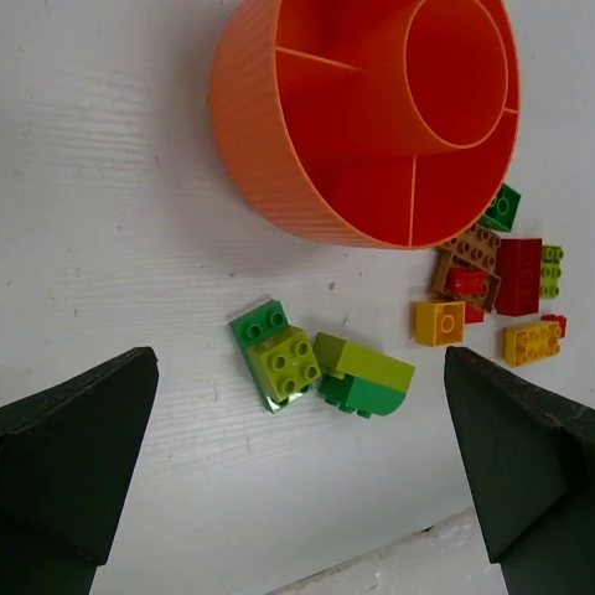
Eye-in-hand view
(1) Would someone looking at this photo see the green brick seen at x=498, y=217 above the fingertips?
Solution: yes
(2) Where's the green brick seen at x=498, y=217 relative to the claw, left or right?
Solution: right
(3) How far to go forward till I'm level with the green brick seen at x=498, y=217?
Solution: 20.8 centimetres
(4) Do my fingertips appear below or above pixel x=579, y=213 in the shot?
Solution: below
